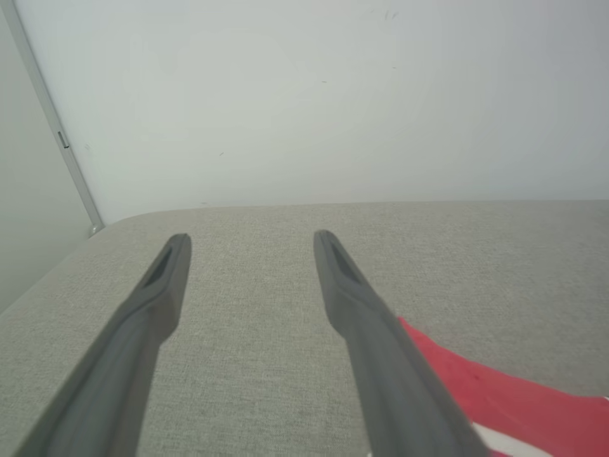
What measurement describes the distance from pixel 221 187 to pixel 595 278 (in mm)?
596

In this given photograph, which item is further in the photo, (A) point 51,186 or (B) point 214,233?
(A) point 51,186

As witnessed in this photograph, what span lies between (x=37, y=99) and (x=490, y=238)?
814mm

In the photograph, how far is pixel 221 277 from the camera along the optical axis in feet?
1.06

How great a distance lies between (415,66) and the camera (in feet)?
1.74

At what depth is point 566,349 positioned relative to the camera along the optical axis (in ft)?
0.78

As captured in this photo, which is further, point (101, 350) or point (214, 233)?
point (214, 233)

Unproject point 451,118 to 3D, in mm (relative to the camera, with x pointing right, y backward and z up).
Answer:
(257, -567, 194)

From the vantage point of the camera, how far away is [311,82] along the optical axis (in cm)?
55.1

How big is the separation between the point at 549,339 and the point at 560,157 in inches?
19.27

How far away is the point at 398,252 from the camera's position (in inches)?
13.74

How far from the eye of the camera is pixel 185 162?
25.51 inches

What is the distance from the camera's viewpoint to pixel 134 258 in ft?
1.23

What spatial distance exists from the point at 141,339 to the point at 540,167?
72.3 cm

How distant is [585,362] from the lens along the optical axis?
230 mm

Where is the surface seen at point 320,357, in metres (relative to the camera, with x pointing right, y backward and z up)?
(0.011, -0.240, -0.098)

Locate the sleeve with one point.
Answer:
[481, 388]

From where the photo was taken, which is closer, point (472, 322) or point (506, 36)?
point (472, 322)
